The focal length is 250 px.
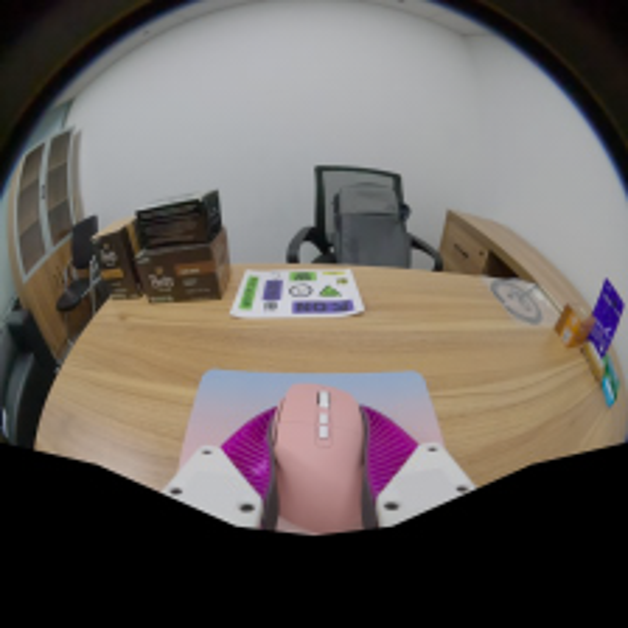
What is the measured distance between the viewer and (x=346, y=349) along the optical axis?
310 mm

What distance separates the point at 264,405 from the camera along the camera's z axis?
9.42 inches

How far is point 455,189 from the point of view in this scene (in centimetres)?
133.5

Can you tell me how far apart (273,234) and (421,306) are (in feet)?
4.500

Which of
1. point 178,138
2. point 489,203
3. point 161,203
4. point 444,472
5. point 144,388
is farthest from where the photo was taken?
point 489,203

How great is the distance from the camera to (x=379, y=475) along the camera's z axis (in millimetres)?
79

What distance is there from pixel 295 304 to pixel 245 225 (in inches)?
53.22

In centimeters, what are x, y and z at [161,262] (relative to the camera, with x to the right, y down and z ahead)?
(-24.6, -8.2, 33.2)

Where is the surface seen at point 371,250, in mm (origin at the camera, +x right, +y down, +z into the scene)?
(232, -254, 958)

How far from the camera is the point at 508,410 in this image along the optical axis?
0.712 feet

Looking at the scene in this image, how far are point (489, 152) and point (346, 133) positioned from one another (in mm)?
1087

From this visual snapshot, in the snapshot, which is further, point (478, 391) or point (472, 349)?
point (472, 349)

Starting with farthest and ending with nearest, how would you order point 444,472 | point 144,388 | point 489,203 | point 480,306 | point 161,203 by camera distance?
point 489,203 → point 480,306 → point 161,203 → point 144,388 → point 444,472

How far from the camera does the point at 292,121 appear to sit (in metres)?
1.116

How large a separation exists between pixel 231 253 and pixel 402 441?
1736 mm

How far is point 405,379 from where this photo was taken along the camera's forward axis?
0.871 ft

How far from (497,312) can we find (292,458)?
0.467m

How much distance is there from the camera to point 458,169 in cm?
124.0

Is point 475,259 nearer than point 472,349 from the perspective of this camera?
No

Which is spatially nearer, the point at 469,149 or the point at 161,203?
the point at 161,203

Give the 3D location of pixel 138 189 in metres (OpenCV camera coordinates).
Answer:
(-1.294, -0.915, 1.264)

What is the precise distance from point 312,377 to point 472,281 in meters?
0.437

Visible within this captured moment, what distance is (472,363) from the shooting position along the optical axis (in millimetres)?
286
